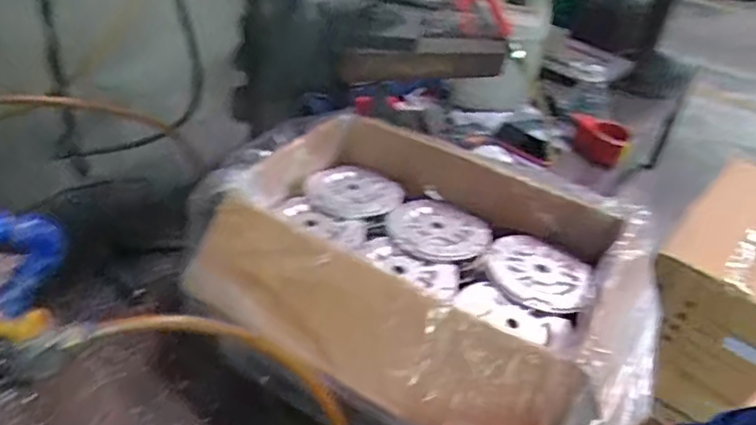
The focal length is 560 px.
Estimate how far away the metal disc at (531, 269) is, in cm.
70.2
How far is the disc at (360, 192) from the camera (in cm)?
81.9
